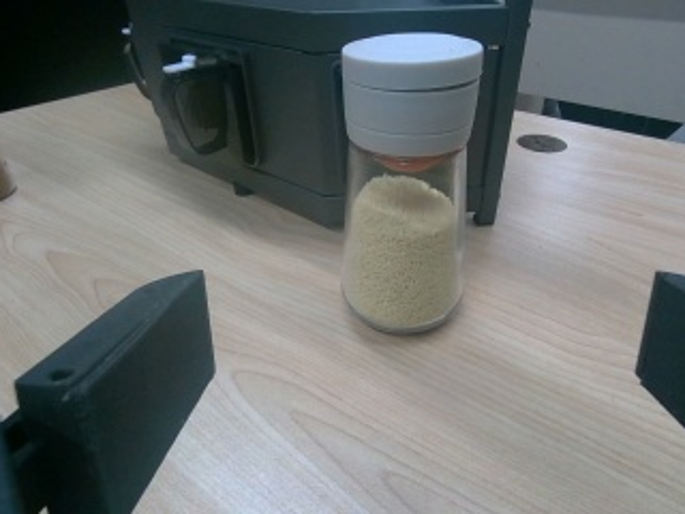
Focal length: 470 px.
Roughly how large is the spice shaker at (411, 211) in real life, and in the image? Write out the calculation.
Actual size: about 15.1 cm
Opposite edges: (410, 333), (413, 33)
Apparent size = sqrt((413 - 410)^2 + (333 - 33)^2) = 300 px
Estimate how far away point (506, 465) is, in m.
0.20
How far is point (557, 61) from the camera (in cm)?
148.4
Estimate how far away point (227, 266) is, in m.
0.32
